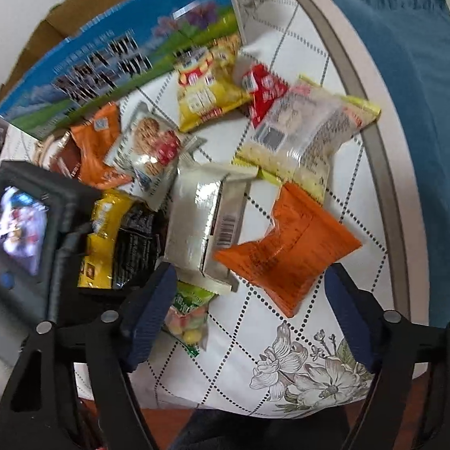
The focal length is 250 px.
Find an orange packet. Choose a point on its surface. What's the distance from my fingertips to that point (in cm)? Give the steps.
Where the fingertips would meet: at (251, 269), depth: about 12.9 cm
Orange packet: at (306, 241), depth: about 19.7 cm
Forward = object depth - fingertip depth = 19.7 - 12.9 = 6.8 cm
Right of the fingertips: about 4.5 cm
Down from the fingertips: about -0.4 cm
Straight-line distance = sqrt(forward^2 + right^2 + down^2) = sqrt(6.8^2 + 4.5^2 + (-0.4)^2) = 8.2 cm
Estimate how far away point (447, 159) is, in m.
0.198
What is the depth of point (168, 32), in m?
0.203
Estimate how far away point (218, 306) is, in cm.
22.0
